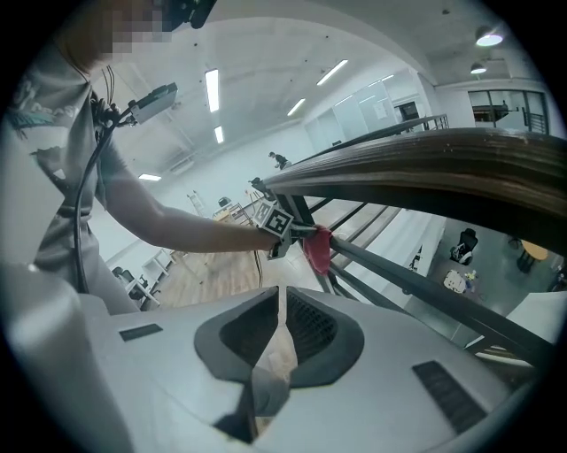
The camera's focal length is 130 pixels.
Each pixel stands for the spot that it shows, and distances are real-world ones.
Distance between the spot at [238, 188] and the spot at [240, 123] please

That's roughly 273.6cm.

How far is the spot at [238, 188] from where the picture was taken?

The spot at [238, 188] sits about 579.2cm away.

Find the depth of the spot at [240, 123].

Its depth is about 443.2cm.

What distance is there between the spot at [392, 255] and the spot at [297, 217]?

My estimate is 97.2cm.

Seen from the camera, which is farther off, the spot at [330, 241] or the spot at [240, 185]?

Probably the spot at [240, 185].

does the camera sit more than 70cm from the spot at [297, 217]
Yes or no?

No.

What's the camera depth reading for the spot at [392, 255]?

The camera is 90.2cm from the spot at [392, 255].

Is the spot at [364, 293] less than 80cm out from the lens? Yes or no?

Yes.

